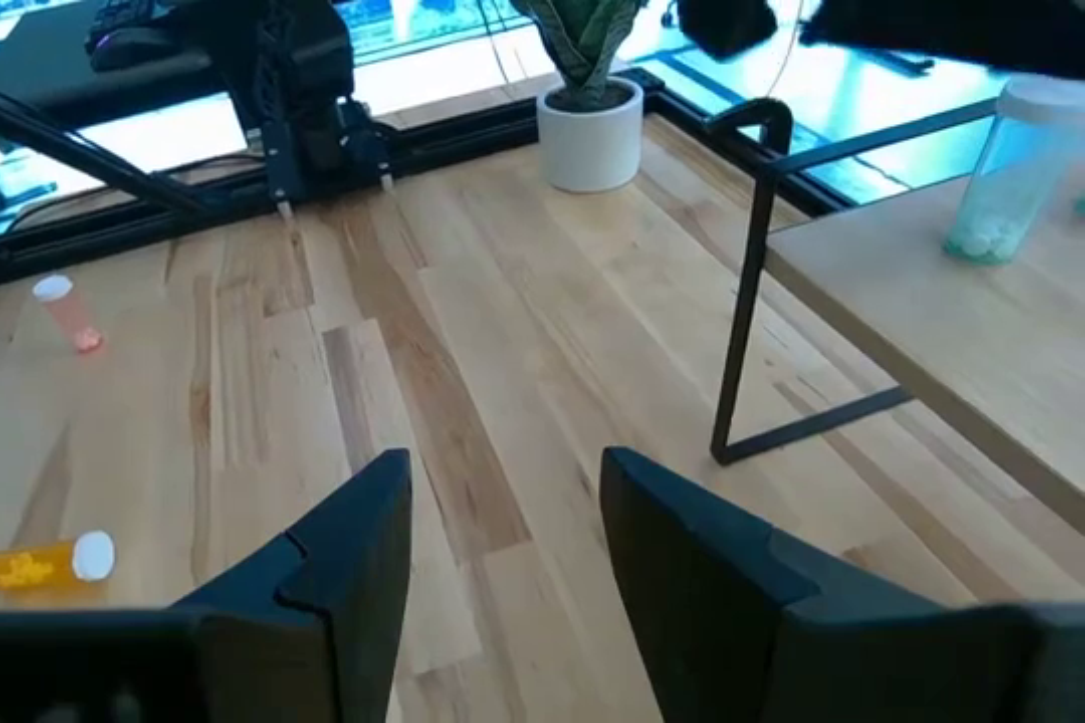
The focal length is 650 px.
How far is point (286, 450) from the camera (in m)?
0.423
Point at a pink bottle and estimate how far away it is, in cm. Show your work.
Pixel: (55, 294)
Edges: (44, 277), (97, 345)
Span in the image = sqrt((97 - 44)^2 + (345 - 277)^2) = 86 px
True span: about 6.5 cm
Distance from the camera = focal length * true span / span in the image = 650 * 6.5 / 86 = 49.1 cm
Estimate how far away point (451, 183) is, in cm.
66.0
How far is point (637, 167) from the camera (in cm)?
63.0
